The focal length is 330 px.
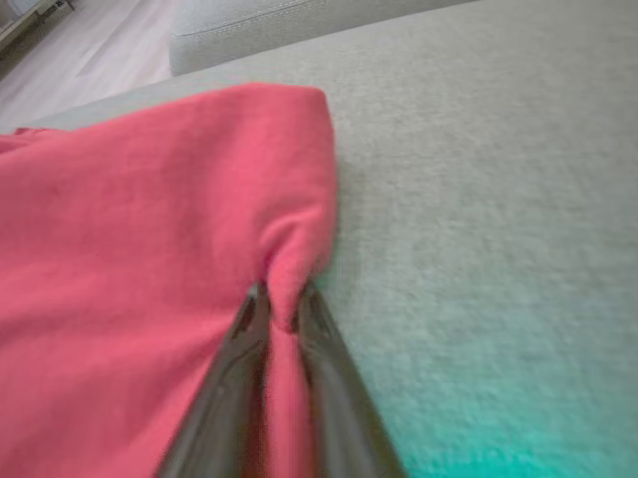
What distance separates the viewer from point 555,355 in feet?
0.26

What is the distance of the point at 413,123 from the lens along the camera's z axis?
13.7 cm

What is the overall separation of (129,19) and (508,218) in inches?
86.77

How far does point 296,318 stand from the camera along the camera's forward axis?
0.285 feet

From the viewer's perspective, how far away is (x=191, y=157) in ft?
0.32

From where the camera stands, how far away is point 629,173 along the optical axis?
106 mm

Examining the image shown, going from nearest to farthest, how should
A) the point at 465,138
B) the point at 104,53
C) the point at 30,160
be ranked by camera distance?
the point at 30,160 → the point at 465,138 → the point at 104,53

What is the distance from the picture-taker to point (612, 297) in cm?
8.5

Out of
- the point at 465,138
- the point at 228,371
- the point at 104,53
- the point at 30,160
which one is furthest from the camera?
the point at 104,53

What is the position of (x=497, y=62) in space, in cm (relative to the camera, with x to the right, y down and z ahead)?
(7.6, -7.6, 15.4)

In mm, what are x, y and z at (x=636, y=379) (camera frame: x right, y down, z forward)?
(69, 31, 74)

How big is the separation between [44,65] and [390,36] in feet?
7.24

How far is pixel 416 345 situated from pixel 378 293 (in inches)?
0.68

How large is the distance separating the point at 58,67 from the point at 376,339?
7.006 ft

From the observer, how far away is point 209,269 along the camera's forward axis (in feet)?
0.31

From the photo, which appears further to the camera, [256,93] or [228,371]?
[256,93]

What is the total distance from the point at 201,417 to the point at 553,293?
89 mm

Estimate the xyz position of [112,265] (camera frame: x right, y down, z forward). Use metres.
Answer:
(-0.061, 0.008, 0.090)

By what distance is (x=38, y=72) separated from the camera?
156.8 cm

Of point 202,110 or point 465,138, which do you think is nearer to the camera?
point 202,110

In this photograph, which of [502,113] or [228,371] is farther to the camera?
[502,113]

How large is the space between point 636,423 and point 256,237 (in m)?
0.10

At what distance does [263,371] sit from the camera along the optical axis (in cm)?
7.5
